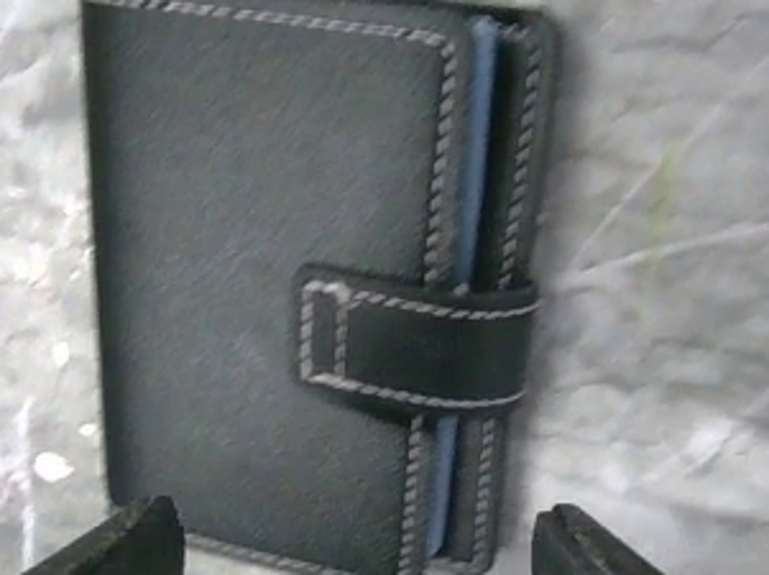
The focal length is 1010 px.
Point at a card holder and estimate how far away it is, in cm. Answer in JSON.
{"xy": [320, 162], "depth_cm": 16.1}
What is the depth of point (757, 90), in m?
0.154
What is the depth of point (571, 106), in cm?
16.3
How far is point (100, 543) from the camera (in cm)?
12.6
